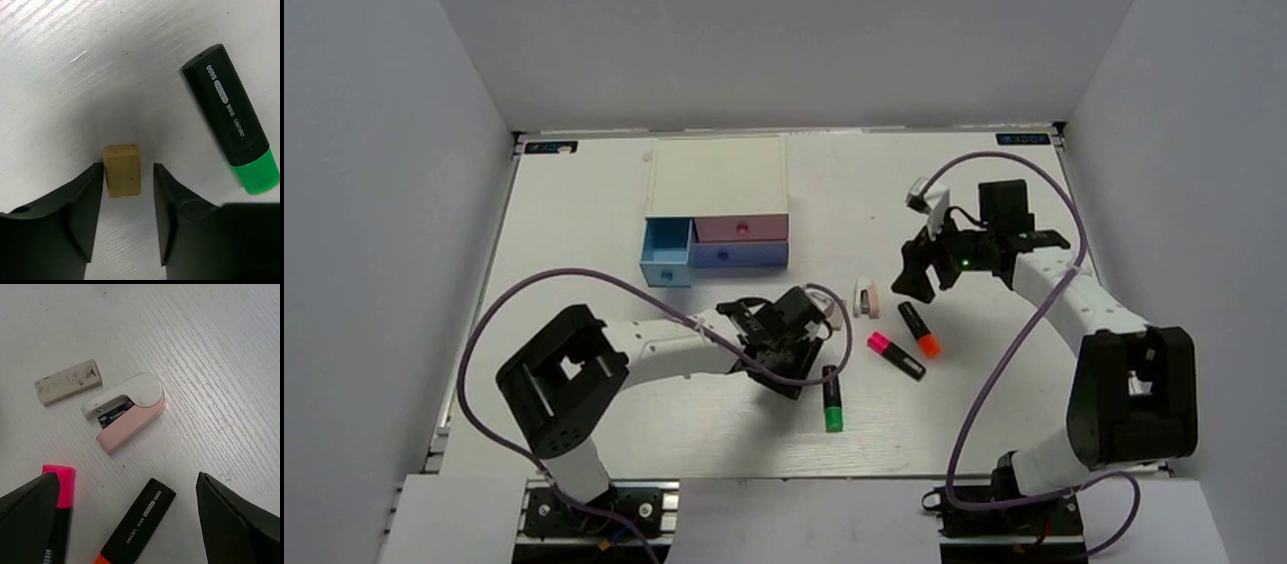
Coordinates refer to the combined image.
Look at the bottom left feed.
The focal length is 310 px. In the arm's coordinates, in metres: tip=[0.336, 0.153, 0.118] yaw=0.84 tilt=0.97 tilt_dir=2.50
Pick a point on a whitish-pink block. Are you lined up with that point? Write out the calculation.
Whitish-pink block: at (130, 412)
Spot straight below the gripper: (147, 475)
Offset right in the image ≈ -0.010 m
Offset up in the image ≈ 0.047 m
Image right, in the arm's axes = (cos(yaw), sin(yaw)) = (cos(0.84), sin(0.84)) = (0.667, 0.745)
Image up, in the arm's axes = (-sin(yaw), cos(yaw)) = (-0.745, 0.667)
Move = offset right · image right + offset up · image up = -0.010 · (0.667, 0.745) + 0.047 · (-0.745, 0.667) = (-0.042, 0.024) m
Target = tip + move = (0.336, 0.153) + (-0.042, 0.024) = (0.294, 0.177) m
Distance to move = √((-0.042)² + 0.024²) = 0.048 m
Lined up (within 0.02 m)? 0.048 ≥ 0.02, so no
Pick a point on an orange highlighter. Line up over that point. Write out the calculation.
Orange highlighter: at (128, 547)
Spot straight below the gripper: (147, 475)
Offset right in the image ≈ -0.012 m
Offset up in the image ≈ -0.055 m
Image right, in the arm's axes = (cos(yaw), sin(yaw)) = (cos(0.84), sin(0.84)) = (0.667, 0.745)
Image up, in the arm's axes = (-sin(yaw), cos(yaw)) = (-0.745, 0.667)
Move = offset right · image right + offset up · image up = -0.012 · (0.667, 0.745) + (-0.055) · (-0.745, 0.667) = (0.033, -0.046) m
Target = tip + move = (0.336, 0.153) + (0.033, -0.046) = (0.369, 0.107) m
Distance to move = √(0.033² + (-0.046)²) = 0.057 m
Lined up before moving (within 0.02 m)? 0.057 ≥ 0.02, so no
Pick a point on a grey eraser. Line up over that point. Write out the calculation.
Grey eraser: at (67, 381)
Spot straight below the gripper: (147, 475)
Offset right in the image ≈ -0.065 m
Offset up in the image ≈ 0.076 m
Image right, in the arm's axes = (cos(yaw), sin(yaw)) = (cos(0.84), sin(0.84)) = (0.667, 0.745)
Image up, in the arm's axes = (-sin(yaw), cos(yaw)) = (-0.745, 0.667)
Move = offset right · image right + offset up · image up = -0.065 · (0.667, 0.745) + 0.076 · (-0.745, 0.667) = (-0.100, 0.002) m
Target = tip + move = (0.336, 0.153) + (-0.100, 0.002) = (0.236, 0.155) m
Distance to move = √((-0.100)² + 0.002²) = 0.100 m
Lined up before moving (within 0.02 m)? 0.100 ≥ 0.02, so no
